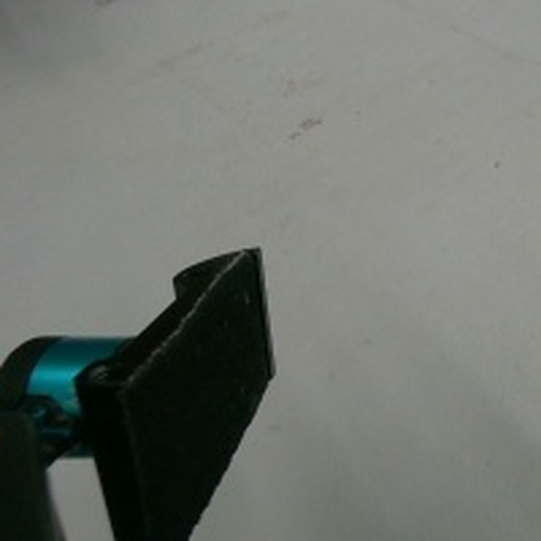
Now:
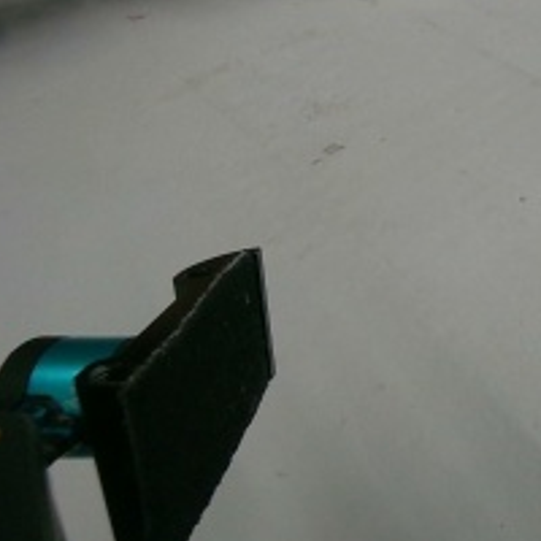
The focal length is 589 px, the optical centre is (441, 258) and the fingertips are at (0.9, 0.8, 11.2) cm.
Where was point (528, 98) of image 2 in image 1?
[498, 69]
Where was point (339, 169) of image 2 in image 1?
[316, 142]
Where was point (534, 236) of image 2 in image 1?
[509, 199]
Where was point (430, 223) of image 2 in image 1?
[408, 190]
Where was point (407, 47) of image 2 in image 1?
[376, 22]
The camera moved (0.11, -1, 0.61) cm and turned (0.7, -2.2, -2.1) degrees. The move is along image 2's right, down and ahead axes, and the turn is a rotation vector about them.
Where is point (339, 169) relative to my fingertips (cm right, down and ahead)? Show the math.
Match in image 1: (316, 142)
Lens distortion: small
Without the rotation = (316, 142) rotated by (-0.7, 2.2, 2.1) degrees = (344, 146)
Parallax in y = 146 - 169 = -23 px
Pixels from centre = 146 - 258 = -112 px
Depth = (focal length * move down - pixels from centre * move ahead) / parallax = (589 * (-1) - (-112) * 0.61) / (-23) = (-589 - (-68.32)) / (-23) = -520.68 / (-23) = 22.6 cm
Right of the camera = (x - centre x) * depth / focal length = (339 - 441) * 22.6 / 589 = -3.9 cm
Down from the camera = (y - centre y) * depth / focal length = (169 - 258) * 22.6 / 589 = -3.4 cm
From the fingertips = (right, down, depth) - fingertips = (-3.9, -3.4, 22.6) - (0.9, 0.8, 11.2) = (-4.8, -4.2, 11.4) cm
Between the fingers? no
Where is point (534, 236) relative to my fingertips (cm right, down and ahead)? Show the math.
Match in image 1: (509, 199)
Lens distortion: small
Without the rotation = (509, 199) rotated by (-0.7, 2.2, 2.1) degrees = (534, 209)
Parallax in y = 209 - 236 = -27 px
Pixels from centre = 209 - 258 = -49 px
Depth = (focal length * move down - pixels from centre * move ahead) / parallax = (589 * (-1) - (-49) * 0.61) / (-27) = (-589 - (-29.89)) / (-27) = -559.11 / (-27) = 20.7 cm
Right of the camera = (x - centre x) * depth / focal length = (534 - 441) * 20.7 / 589 = 3.3 cm
Down from the camera = (y - centre y) * depth / focal length = (236 - 258) * 20.7 / 589 = -0.8 cm
From the fingertips = (right, down, depth) - fingertips = (3.3, -0.8, 20.7) - (0.9, 0.8, 11.2) = (2.4, -1.6, 9.5) cm
Between the fingers? no
